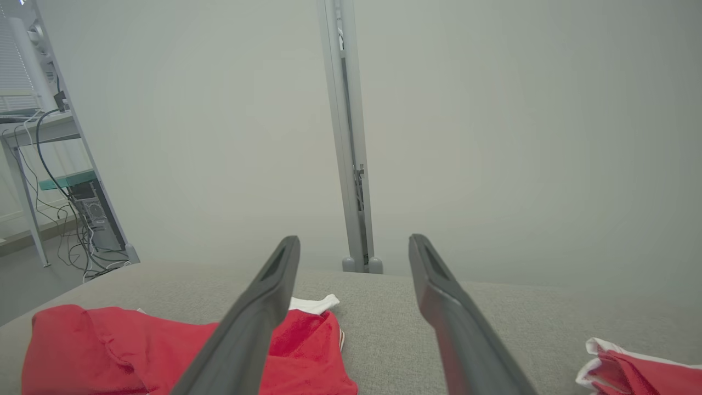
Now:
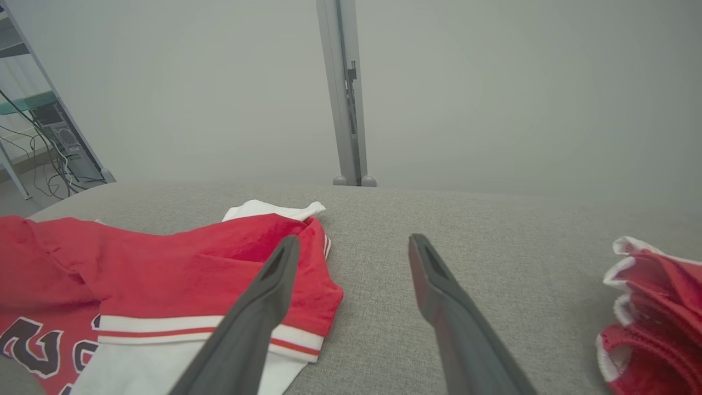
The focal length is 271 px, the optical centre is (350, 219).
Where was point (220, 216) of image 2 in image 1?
hidden
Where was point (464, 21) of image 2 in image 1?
[452, 135]
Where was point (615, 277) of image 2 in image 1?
[584, 377]
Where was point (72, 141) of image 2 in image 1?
[100, 215]
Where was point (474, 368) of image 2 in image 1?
on the gripper
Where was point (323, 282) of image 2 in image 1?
[340, 378]
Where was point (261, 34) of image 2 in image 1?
[285, 141]
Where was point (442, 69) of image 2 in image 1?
[437, 170]
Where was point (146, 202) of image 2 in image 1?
[176, 286]
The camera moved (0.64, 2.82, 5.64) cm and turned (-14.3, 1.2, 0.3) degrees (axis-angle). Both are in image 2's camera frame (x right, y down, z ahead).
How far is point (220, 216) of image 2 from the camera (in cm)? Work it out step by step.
Match in image 1: hidden, so can't triangulate
Depth by eye ≈ 35.1 cm
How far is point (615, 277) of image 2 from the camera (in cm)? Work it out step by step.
Match in image 1: (584, 377)
Lens distortion: too large to triangulate
Depth by eye ≈ 16.1 cm
